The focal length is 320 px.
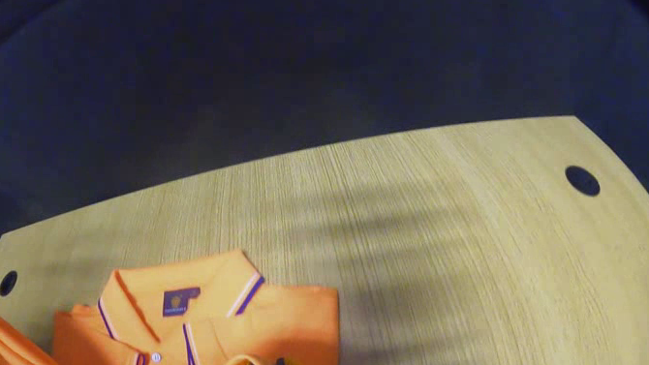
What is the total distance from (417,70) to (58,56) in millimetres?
387

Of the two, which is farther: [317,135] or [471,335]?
[317,135]

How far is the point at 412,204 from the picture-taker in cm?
30.0

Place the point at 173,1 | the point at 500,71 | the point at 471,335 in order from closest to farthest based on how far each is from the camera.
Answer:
the point at 471,335, the point at 173,1, the point at 500,71

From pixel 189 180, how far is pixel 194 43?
0.218 metres

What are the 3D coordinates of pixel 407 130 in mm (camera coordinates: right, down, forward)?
(107, -77, 386)

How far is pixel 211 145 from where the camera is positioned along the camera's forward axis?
0.357 metres

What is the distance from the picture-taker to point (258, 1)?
23.7 centimetres

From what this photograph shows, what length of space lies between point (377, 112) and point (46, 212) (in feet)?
1.835

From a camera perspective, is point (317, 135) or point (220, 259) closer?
point (220, 259)

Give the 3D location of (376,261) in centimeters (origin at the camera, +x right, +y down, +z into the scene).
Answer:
(4.5, 7.4, 25.2)

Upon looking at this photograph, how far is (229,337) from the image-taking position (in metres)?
0.199

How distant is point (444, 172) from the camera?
1.083ft

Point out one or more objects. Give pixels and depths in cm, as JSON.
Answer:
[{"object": "wooden tabletop", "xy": [511, 278], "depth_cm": 21.5}]

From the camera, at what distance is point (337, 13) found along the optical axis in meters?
0.257

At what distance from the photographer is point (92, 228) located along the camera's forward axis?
351mm

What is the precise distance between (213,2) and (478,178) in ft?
1.071

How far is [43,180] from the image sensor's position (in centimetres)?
33.8
